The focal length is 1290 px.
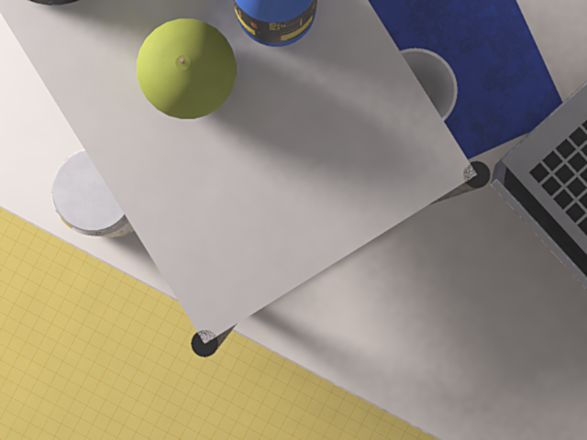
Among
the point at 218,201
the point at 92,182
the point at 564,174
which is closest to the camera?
the point at 218,201

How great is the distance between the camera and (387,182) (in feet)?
2.61

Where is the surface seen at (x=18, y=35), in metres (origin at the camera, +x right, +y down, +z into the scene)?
(-0.170, -0.114, 0.797)

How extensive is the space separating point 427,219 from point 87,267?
3.020ft

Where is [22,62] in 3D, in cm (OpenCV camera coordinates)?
(-29.2, -16.9, 138.8)

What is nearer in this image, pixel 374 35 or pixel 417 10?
pixel 374 35

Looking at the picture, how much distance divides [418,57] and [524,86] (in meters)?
0.14

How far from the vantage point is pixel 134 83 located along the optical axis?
79.6 centimetres

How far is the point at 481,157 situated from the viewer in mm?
1386

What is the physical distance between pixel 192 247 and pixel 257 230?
41 millimetres

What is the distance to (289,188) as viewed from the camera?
795 mm

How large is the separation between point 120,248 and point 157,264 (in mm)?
598

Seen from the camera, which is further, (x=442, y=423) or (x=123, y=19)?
(x=442, y=423)

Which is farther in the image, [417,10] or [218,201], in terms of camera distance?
[417,10]

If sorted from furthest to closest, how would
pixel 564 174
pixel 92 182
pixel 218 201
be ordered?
pixel 564 174
pixel 92 182
pixel 218 201

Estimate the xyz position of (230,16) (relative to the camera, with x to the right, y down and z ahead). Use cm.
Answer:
(-3.9, -12.6, 79.7)

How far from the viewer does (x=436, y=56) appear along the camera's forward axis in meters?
1.29

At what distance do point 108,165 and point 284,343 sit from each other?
2.027 ft

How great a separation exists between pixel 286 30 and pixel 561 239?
58.9 cm

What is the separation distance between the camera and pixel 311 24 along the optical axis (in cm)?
78.9

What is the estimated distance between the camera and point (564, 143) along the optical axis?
4.505 ft

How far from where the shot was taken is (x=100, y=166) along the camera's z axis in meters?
0.80

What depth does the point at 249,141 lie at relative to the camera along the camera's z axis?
795 mm
